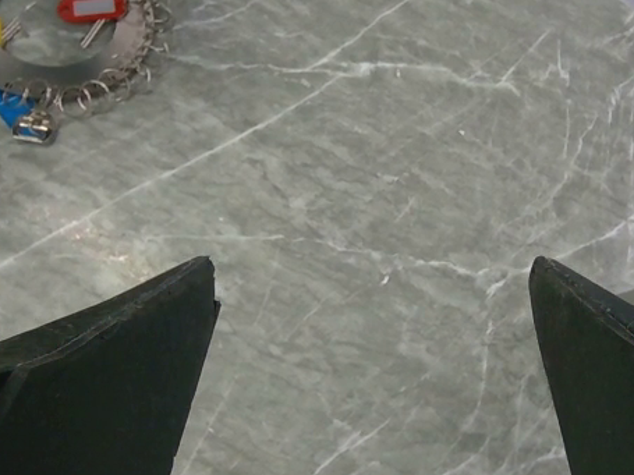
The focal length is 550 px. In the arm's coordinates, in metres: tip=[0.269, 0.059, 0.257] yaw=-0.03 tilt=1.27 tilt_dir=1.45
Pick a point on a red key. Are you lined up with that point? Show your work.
Red key: at (106, 4)
Spot straight below the gripper: (283, 362)
Gap right in the picture ≈ -0.158 m
Gap up in the picture ≈ 0.258 m
Picture right, in the arm's axes = (cos(yaw), sin(yaw)) = (cos(-0.03), sin(-0.03)) = (1.000, -0.030)
Picture up, in the arm's axes = (-sin(yaw), cos(yaw)) = (0.030, 1.000)
Move = gap right × picture right + gap up × picture up = -0.158 × (1.000, -0.030) + 0.258 × (0.030, 1.000) = (-0.150, 0.263) m
Goal = tip + move = (0.269, 0.059) + (-0.150, 0.263) = (0.119, 0.322) m
Length of the move = √((-0.150)² + 0.263²) = 0.303 m
Lined up (within 0.02 m)? 0.303 ≥ 0.02, so no
